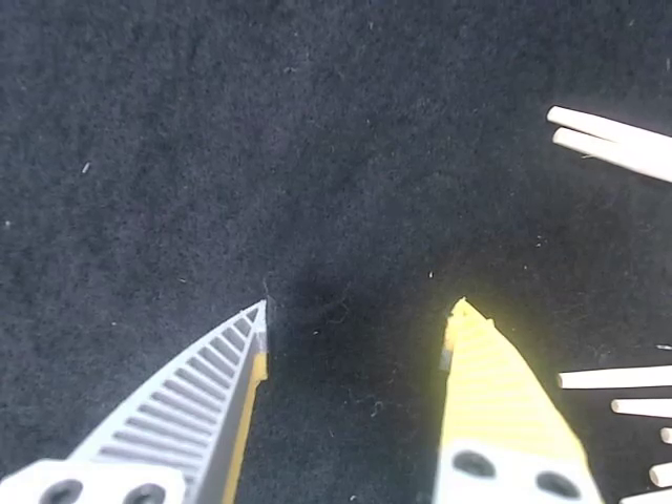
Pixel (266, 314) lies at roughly 0.132 m from the camera.
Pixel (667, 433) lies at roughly 0.139 m from the camera.
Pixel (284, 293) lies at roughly 0.132 m from the camera.
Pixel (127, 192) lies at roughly 0.129 m from the camera.
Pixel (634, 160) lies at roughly 0.131 m from the camera.
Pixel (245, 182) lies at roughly 0.129 m from the camera.
